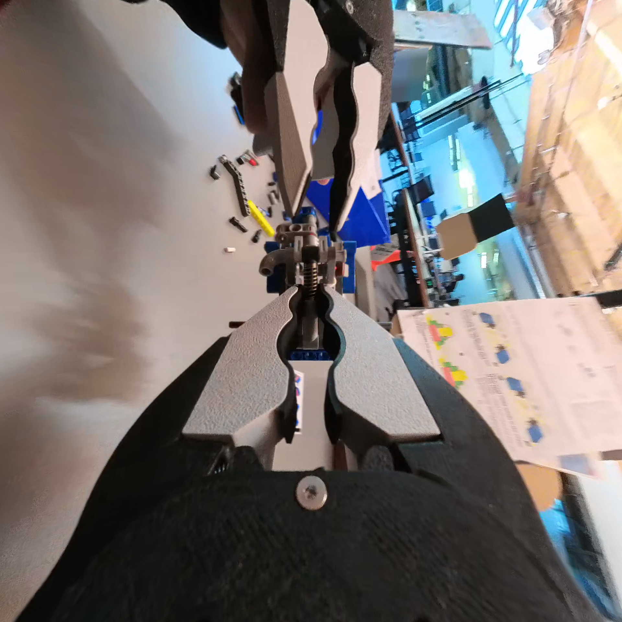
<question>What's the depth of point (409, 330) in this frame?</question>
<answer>52.4 cm.</answer>
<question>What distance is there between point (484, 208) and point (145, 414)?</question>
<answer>228.2 cm.</answer>
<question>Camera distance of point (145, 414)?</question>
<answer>6.8 cm.</answer>
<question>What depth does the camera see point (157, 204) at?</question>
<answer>22.7 cm.</answer>
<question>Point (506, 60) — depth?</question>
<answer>446.9 cm.</answer>
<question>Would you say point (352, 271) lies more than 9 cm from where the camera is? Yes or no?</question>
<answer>Yes.</answer>
